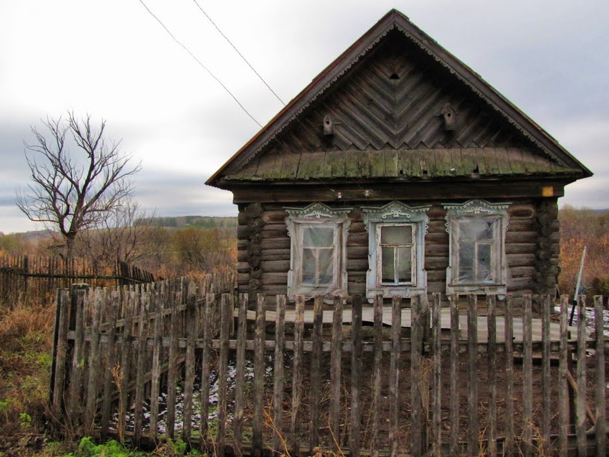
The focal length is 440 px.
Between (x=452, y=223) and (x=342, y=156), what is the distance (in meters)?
2.69

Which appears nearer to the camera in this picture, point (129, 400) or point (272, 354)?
point (129, 400)

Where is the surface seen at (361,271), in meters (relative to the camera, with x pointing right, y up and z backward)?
(1.20, -0.91, -9.14)

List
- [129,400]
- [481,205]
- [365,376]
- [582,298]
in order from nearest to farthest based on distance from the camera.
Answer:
1. [582,298]
2. [129,400]
3. [365,376]
4. [481,205]

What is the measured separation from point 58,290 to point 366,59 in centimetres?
742

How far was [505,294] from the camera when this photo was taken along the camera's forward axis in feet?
28.9

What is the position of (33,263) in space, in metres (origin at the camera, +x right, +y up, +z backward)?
(-8.10, -1.04, -13.21)

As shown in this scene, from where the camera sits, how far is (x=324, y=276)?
916cm

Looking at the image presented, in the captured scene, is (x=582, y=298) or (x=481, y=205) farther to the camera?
(x=481, y=205)

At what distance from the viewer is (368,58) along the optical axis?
31.0ft

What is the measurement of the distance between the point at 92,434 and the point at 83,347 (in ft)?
3.11

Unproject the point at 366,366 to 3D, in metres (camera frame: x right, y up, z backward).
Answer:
(1.18, -2.62, -8.27)

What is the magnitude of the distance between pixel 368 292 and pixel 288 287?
1658 millimetres

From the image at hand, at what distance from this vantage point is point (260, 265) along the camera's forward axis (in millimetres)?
9266

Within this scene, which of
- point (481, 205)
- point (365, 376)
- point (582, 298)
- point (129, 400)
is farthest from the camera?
point (481, 205)

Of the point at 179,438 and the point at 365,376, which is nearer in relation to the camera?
the point at 179,438

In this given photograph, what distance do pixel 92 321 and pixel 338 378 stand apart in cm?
285

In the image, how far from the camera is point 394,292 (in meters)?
9.00

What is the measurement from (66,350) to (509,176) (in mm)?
7971

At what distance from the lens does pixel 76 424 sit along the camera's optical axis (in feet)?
16.0

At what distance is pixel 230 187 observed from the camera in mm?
9255

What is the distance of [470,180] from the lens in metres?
8.70

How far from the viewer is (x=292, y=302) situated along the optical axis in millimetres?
9148
